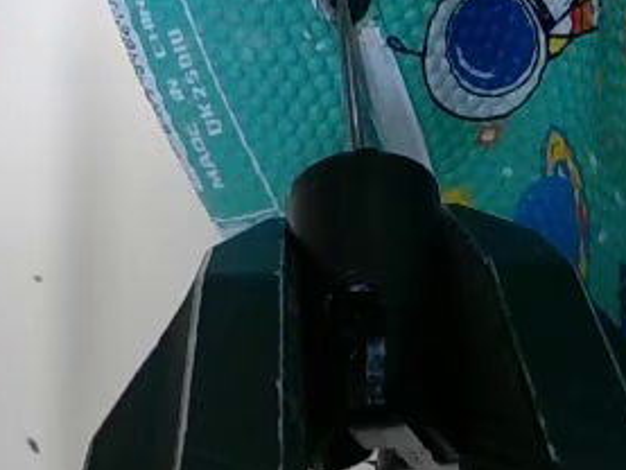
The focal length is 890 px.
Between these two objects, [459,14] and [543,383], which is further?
[459,14]

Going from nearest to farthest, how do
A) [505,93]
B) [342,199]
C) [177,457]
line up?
[177,457], [342,199], [505,93]

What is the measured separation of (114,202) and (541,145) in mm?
86

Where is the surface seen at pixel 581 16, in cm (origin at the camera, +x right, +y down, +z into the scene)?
(3.4, -2.8, 11.1)

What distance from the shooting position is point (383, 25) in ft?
0.355

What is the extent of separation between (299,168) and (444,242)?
0.028 m

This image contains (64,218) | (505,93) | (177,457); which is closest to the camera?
(177,457)

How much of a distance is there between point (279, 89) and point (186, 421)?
0.054 metres

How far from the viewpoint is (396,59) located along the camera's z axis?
110mm

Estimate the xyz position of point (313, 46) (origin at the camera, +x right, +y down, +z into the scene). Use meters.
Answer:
(0.000, -0.023, 0.108)

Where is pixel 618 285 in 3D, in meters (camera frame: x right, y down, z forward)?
(0.033, 0.005, 0.097)

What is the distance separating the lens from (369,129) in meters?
0.112

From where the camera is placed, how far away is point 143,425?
0.222 feet

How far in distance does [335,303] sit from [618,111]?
0.037 m

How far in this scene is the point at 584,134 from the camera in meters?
0.107

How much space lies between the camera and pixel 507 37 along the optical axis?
0.112 metres

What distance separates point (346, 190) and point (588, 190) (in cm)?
3.1

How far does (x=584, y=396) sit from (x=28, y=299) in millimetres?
119

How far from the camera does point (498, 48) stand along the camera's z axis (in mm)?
112

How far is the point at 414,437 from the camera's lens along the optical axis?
84mm

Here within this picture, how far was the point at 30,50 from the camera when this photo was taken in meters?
0.159

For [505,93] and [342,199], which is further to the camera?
[505,93]

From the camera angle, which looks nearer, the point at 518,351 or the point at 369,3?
the point at 518,351
